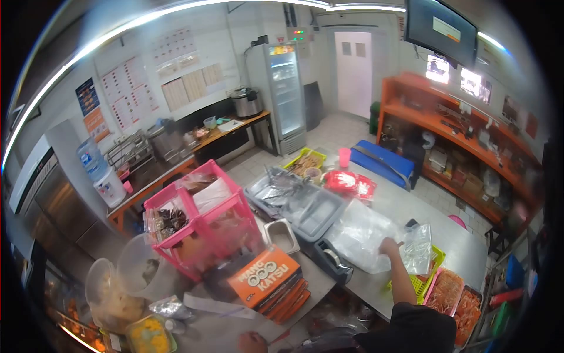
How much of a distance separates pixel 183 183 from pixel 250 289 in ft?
1.592

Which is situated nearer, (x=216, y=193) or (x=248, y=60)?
(x=216, y=193)

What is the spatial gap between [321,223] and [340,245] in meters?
0.130

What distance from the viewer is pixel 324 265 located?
0.655 metres

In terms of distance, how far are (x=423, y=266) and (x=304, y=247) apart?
1.828ft

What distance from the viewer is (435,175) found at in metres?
1.579

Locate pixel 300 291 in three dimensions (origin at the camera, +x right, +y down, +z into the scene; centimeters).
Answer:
(7.3, 36.3, 52.4)

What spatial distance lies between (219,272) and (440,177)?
2.404 m

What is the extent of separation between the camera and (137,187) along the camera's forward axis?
1315 mm

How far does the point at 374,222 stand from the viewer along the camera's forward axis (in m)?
0.769

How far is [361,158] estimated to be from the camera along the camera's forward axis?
3.671 feet

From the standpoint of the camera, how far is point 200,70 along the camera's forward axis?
5.574 feet

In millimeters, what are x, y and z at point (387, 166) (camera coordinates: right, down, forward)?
(728, -104, 1059)

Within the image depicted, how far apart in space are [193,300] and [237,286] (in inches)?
13.47

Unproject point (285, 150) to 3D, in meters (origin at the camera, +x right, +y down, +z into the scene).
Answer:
(0.091, -0.435, 2.447)

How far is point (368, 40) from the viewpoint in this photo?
2085 mm

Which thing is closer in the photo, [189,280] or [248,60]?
[189,280]

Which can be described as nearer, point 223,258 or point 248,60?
point 223,258

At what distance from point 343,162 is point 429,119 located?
1.672 meters

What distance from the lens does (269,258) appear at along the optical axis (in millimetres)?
467

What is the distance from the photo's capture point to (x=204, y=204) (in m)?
0.607
